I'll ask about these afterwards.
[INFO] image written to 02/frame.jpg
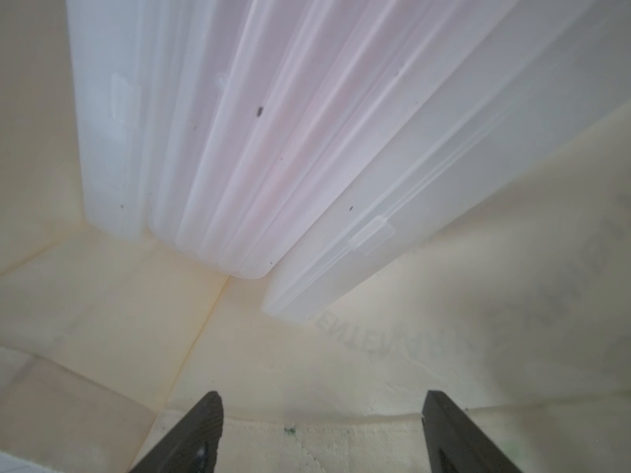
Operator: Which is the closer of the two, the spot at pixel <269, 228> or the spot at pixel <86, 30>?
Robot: spot at pixel <86, 30>
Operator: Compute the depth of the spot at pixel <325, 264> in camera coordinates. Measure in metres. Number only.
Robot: 0.129
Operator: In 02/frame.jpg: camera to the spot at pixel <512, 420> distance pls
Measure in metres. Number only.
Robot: 0.095
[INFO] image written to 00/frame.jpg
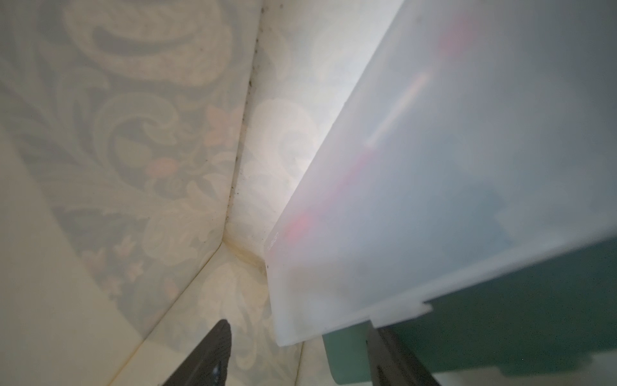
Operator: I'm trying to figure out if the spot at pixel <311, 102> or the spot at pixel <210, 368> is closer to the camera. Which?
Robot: spot at pixel <210, 368>
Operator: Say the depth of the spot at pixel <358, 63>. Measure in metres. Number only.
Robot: 0.099
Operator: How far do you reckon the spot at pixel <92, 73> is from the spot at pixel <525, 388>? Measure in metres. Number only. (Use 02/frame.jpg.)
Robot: 0.193
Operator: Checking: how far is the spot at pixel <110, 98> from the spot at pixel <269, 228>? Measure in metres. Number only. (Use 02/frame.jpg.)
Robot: 0.082
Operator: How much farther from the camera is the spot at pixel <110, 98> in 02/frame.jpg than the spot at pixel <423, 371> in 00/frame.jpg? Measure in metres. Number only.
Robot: 0.044
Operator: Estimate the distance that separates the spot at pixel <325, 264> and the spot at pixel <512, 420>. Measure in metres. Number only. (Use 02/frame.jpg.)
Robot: 0.093
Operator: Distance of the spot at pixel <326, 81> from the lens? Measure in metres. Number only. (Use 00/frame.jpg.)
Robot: 0.106
